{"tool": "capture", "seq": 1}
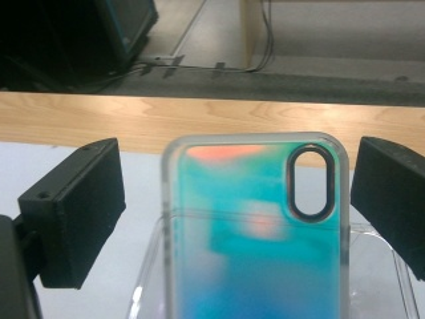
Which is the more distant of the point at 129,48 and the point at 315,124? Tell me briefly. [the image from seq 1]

the point at 129,48

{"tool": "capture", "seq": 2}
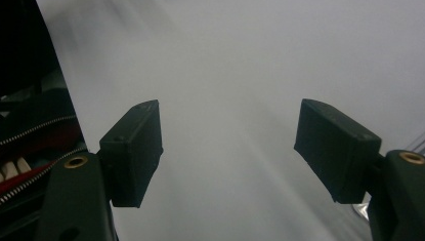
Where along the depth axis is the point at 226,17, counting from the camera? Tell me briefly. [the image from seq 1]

About 2.00 metres.

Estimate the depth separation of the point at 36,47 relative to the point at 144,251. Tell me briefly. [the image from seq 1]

Around 1.01 metres deeper.

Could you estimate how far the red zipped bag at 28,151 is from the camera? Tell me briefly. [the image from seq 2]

0.26 metres, roughly.

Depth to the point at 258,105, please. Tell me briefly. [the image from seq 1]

I'd estimate 0.32 metres.

